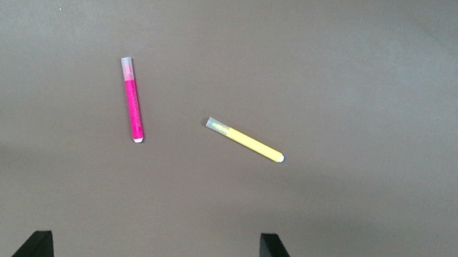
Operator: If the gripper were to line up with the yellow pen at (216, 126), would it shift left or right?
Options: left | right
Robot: right
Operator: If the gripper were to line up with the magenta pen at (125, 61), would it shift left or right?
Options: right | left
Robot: left
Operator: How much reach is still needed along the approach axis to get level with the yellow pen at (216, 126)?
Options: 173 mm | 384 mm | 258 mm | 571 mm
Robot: 384 mm
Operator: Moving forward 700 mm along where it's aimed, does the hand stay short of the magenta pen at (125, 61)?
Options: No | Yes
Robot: No
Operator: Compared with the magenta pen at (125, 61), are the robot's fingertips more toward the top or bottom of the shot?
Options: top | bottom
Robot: bottom
